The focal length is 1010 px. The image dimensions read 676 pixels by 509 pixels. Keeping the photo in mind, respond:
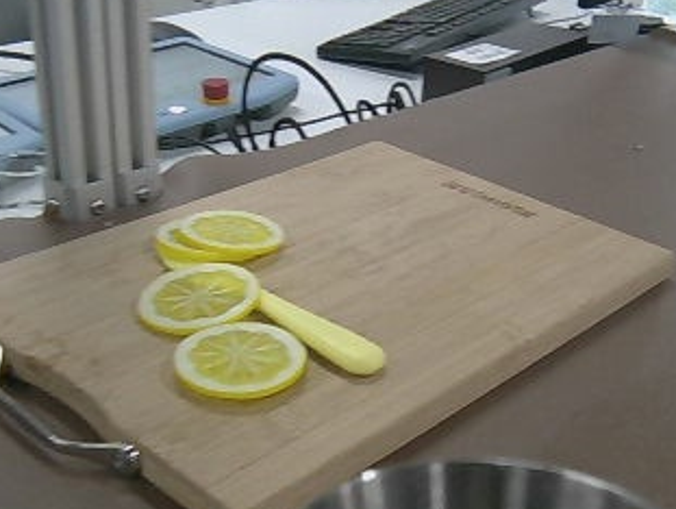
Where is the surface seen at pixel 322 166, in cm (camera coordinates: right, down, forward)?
(-1.0, -5.8, 67.9)

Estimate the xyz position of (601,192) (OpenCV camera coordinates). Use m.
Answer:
(0.182, -0.043, 0.698)

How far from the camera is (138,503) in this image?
15.61 inches

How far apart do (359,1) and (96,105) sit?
42.81 inches

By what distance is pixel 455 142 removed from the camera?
0.776 meters

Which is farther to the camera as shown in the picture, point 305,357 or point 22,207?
point 22,207

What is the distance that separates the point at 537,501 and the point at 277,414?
236mm

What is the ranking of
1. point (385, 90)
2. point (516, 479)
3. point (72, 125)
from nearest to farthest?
point (516, 479) < point (72, 125) < point (385, 90)

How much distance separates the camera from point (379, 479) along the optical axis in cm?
19.8

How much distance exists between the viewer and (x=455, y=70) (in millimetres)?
1097

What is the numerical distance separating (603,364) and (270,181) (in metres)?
0.252

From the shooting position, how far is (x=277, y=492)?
0.380 meters

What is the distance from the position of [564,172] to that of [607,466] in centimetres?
34.3

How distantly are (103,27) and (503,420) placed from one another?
0.318m

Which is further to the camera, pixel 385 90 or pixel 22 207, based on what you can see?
pixel 385 90

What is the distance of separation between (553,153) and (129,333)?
15.87 inches

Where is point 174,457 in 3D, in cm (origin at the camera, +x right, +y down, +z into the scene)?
(-6.4, 8.0, 39.6)

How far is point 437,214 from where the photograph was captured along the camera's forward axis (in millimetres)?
613

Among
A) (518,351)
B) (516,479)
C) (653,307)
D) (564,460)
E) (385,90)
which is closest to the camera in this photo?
(516,479)

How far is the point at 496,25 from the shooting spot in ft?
4.722

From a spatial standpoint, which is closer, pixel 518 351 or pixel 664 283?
pixel 518 351

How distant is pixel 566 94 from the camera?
0.892 m

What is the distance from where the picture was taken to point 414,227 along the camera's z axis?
0.596m
